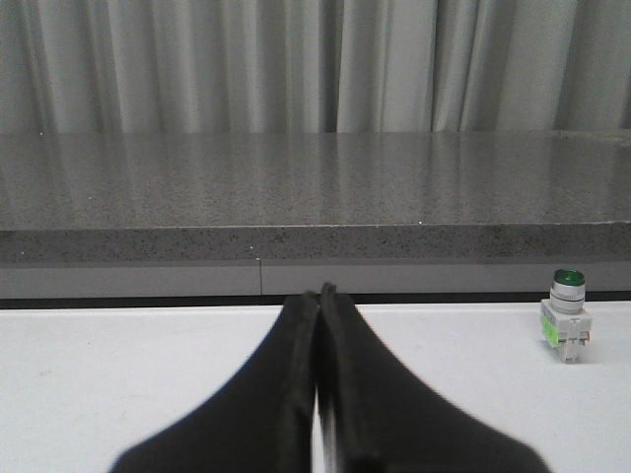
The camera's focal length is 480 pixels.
I'm trying to figure out if the surface at (159, 29) or the surface at (539, 234) is closer to the camera. Which? The surface at (539, 234).
What's the distance to the surface at (416, 102) from the camera position? A rough figure will do. Don't use digits. One hundred six centimetres.
Please determine how far apart the surface at (539, 234) and the surface at (328, 83) are. A rough figure will do. Don't use digits. Sixty-six centimetres.
Could you tell me how far apart the surface at (159, 29) and the surface at (513, 23) really are? A rough figure will do. Don't use digits. Seventy-seven centimetres.
Please estimate how far the surface at (586, 42) lies from the surface at (378, 26). A rough figure will do. Don't use digits. Forty-eight centimetres.
